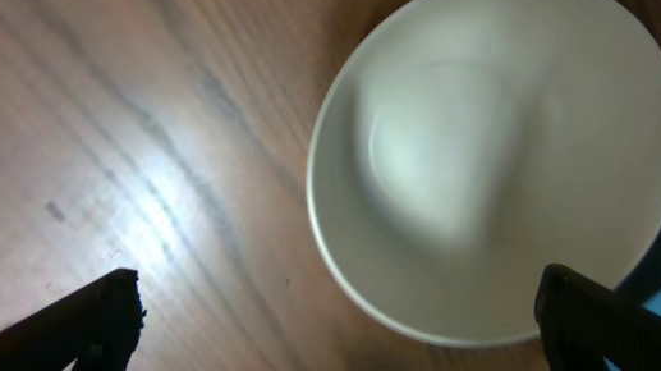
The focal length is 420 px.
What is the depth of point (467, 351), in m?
0.273
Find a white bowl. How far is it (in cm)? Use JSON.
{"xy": [496, 157], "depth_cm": 24.3}
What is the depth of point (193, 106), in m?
0.221
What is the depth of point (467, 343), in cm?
19.5
